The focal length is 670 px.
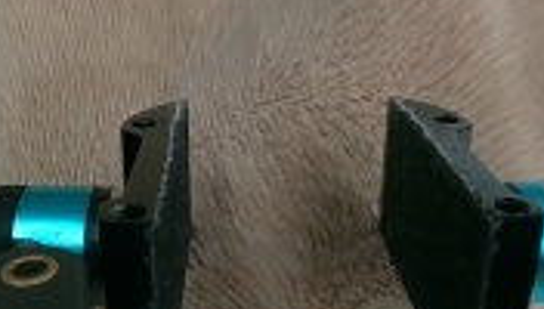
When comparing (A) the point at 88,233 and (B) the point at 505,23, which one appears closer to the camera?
(A) the point at 88,233

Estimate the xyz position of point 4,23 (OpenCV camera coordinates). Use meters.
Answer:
(-0.073, -0.036, 0.177)

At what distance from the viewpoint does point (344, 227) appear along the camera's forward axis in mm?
163

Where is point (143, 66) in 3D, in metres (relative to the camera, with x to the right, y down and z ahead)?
(-0.034, -0.024, 0.177)

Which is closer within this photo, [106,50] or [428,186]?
[428,186]

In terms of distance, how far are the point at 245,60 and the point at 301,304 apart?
6.6 centimetres

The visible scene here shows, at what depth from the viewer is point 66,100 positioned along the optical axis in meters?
0.17

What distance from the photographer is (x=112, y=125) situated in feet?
0.55

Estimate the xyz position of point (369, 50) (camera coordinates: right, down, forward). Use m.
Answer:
(0.025, -0.027, 0.177)

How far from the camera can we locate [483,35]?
18.2 cm

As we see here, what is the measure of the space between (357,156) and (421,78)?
0.03 metres

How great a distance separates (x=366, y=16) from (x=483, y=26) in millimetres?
31

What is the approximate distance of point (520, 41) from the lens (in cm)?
18.3

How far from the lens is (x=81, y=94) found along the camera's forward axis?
0.560 ft

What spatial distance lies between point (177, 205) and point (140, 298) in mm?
22

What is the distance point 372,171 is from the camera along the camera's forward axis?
0.17m

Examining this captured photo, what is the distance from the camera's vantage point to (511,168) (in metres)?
0.17

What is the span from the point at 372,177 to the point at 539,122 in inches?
1.80

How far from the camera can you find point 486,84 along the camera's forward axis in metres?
0.18
